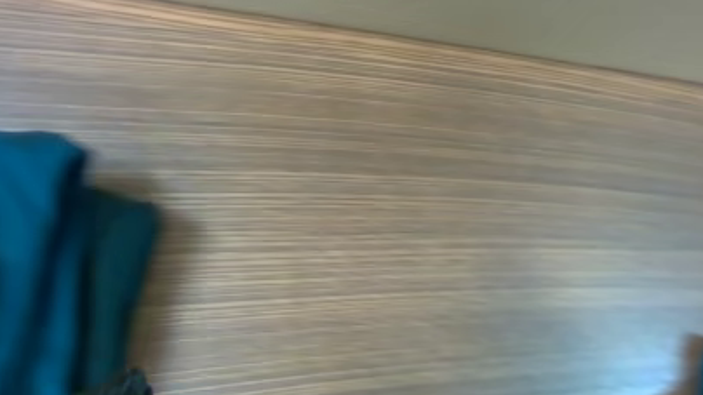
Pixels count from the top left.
1. Any idea how far pixel (108,30) is from pixel (220,61) in mm? Reply in plain English.
About 61 mm.
2. Any idea how far pixel (84,194) is from pixel (341,117) in mm? Reply in plain English.
About 149 mm.
3. Any idea how far pixel (533,136) is from pixel (632,110) in mm? Reply in plain English.
About 94 mm.
4. Compared with pixel (108,30), is pixel (84,194) farther from the camera?
no
5. Camera-to-pixel (632,110) range in mm? Reply in plain English.
About 402 mm from the camera.
6. how far away is pixel (533,136) from the camera in this shot
Give it in mm. Reply in plain English.
Roughly 376 mm from the viewpoint.
7. Camera distance of pixel (380,265) in mm? Reply in plain English.
I'd say 330 mm.
8. How far does the camera sit from pixel (341,117) in mm? Reply in plain English.
352 mm or so.
